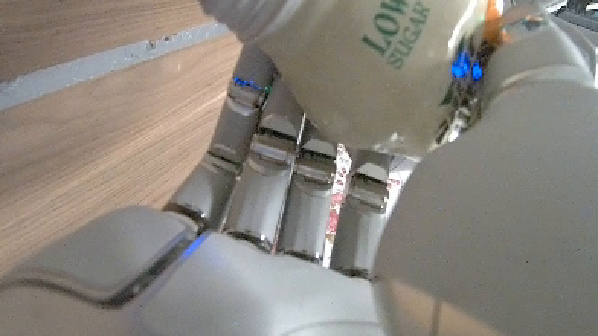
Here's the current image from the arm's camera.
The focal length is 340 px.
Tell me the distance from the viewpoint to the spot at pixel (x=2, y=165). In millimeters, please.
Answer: About 244 millimetres from the camera.
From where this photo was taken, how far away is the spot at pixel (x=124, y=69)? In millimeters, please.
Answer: It's roughly 325 millimetres from the lens.
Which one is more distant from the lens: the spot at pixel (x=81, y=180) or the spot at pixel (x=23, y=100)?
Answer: I think the spot at pixel (x=81, y=180).
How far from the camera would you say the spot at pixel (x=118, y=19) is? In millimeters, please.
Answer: It's 300 millimetres away.
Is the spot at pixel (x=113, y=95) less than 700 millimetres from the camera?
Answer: Yes.
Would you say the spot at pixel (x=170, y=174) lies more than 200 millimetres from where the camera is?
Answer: Yes.
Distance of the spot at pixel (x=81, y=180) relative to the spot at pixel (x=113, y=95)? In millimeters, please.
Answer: ~79 millimetres
